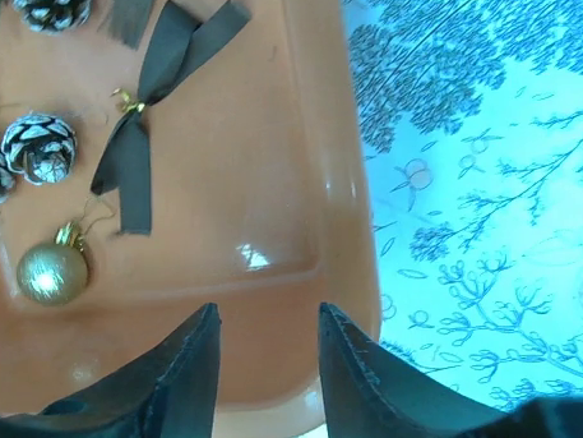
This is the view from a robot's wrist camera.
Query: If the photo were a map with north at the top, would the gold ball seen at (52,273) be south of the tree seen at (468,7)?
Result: Yes
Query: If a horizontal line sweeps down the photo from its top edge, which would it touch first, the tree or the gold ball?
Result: The tree
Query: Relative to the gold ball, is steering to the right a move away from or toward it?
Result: Away from
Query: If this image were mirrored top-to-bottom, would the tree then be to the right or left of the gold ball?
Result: Right
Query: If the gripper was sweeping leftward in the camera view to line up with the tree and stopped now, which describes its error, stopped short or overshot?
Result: Overshot
